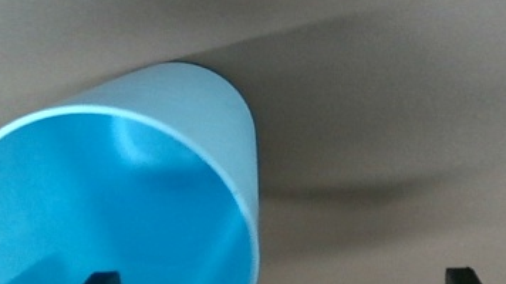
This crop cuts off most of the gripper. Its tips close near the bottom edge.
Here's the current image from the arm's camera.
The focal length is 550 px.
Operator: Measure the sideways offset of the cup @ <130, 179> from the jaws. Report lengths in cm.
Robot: 6.3 centimetres left to line up with the cup @ <130, 179>.
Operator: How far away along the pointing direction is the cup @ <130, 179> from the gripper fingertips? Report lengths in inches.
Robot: The cup @ <130, 179> is 2.0 inches ahead.
